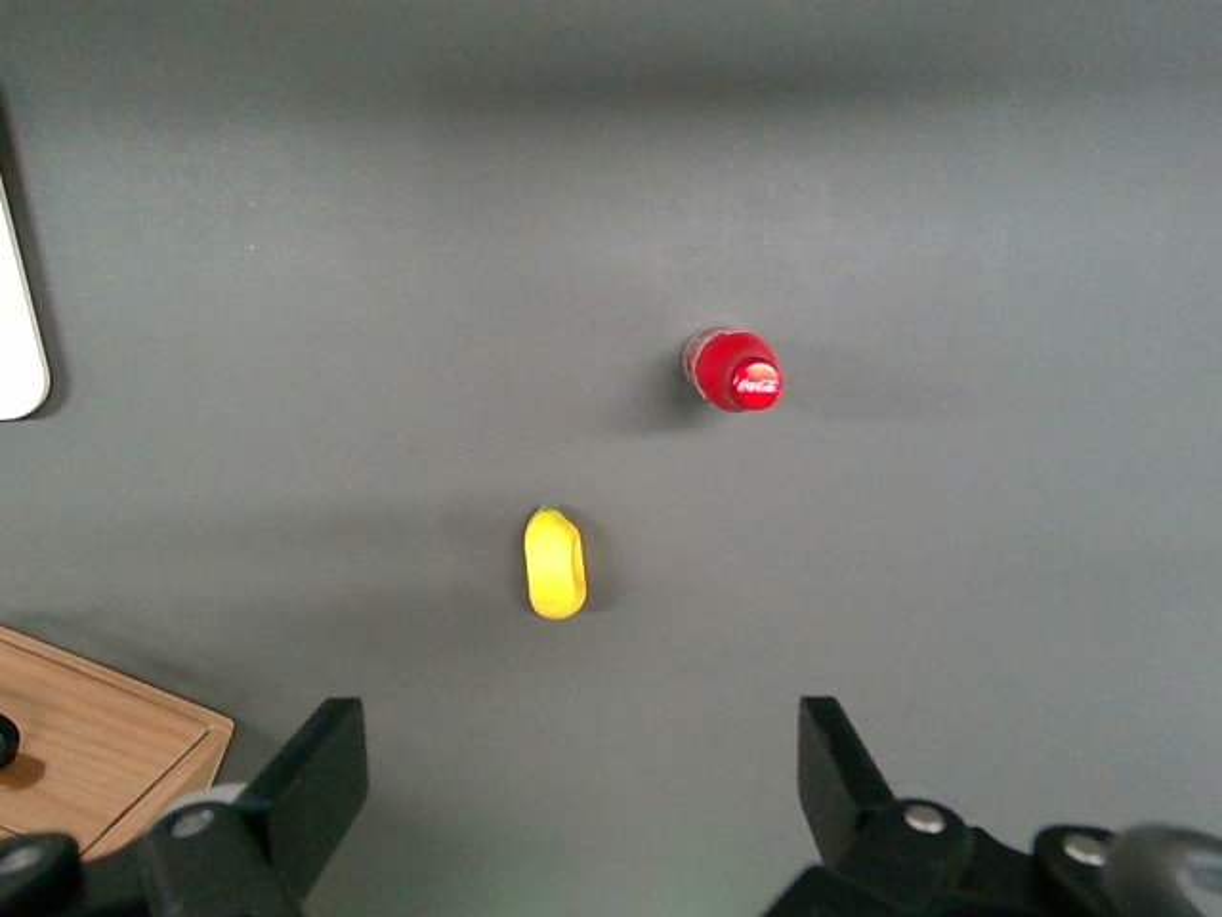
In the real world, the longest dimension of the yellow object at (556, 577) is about 82 mm.
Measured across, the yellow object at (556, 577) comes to 42 mm.
